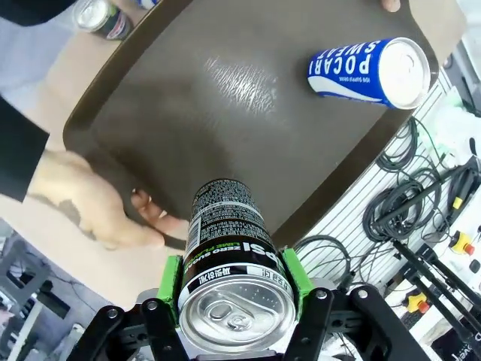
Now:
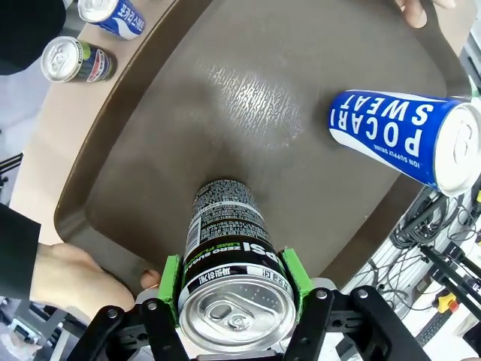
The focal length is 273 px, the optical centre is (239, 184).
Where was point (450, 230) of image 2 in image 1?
[424, 231]
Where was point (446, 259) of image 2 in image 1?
[419, 259]
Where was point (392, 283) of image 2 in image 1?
[364, 276]
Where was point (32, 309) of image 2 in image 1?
[9, 277]
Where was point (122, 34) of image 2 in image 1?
[143, 2]
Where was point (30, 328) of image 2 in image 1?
[5, 293]
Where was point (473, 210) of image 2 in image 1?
[448, 216]
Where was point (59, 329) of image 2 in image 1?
[33, 300]
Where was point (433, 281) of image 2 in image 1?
[404, 279]
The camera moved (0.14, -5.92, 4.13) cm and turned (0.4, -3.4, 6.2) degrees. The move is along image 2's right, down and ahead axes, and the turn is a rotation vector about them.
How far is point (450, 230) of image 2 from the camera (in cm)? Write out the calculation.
Same point in image 1: (424, 231)
Lens distortion: too large to triangulate
Depth by eye ≈ 73.6 cm
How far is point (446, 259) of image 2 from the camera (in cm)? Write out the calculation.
Same point in image 1: (419, 259)
Lens distortion: too large to triangulate
Depth by eye ≈ 73.0 cm
